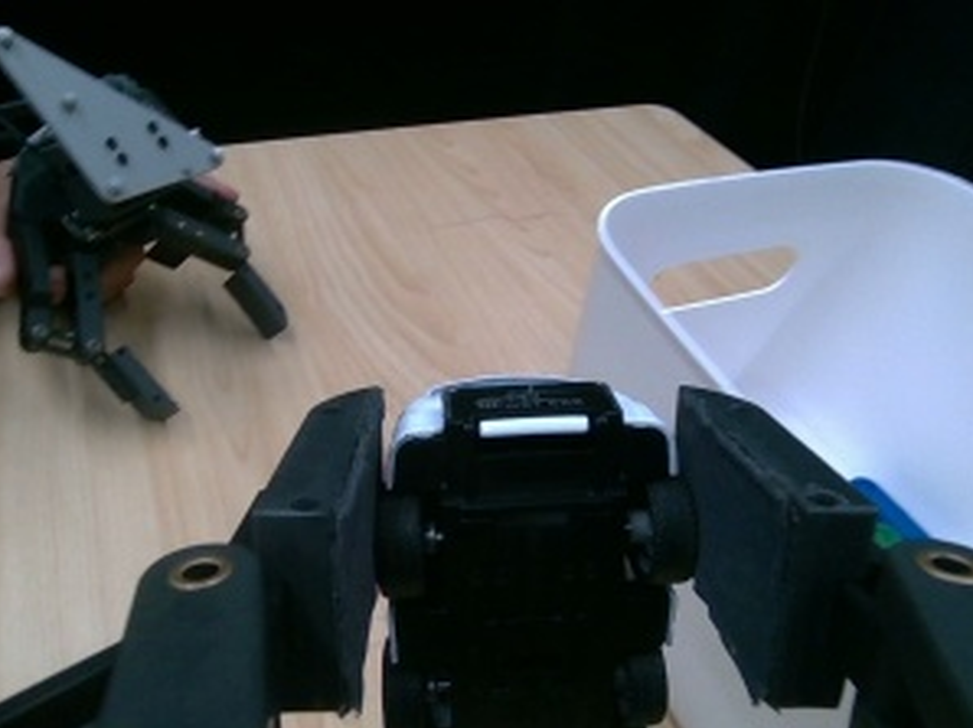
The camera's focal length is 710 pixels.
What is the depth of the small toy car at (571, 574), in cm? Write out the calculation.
Actual span ≈ 4.0 cm
Edge pixels: (380, 574), (687, 574)
Span in the image = 687 - 380 = 307 px
Depth = focal length * actual span / span in the image = 710 * 4.0 / 307 = 9.3 cm
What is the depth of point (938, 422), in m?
0.319
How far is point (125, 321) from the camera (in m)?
0.397
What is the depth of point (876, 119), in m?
1.438
